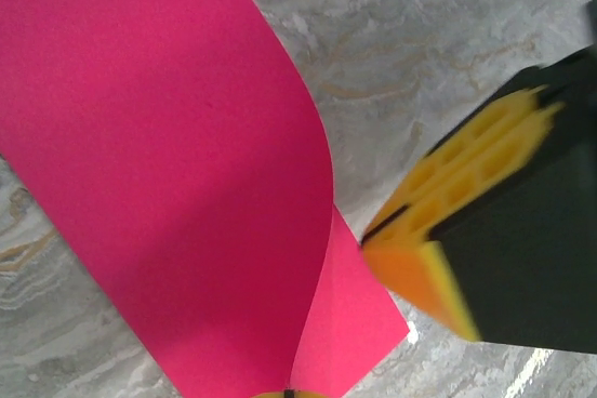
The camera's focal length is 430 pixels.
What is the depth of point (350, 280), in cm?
18.1
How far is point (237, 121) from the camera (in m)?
0.166
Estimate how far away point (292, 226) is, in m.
0.172
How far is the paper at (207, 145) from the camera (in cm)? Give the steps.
Physical span ≈ 11.1 cm
Edge pixels: (70, 245), (299, 78)
Span in pixels = √((299 - 70)² + (245 - 78)²) = 283 px
Distance = focal length × physical span / span in pixels = 430 × 11.1 / 283 = 16.9 cm
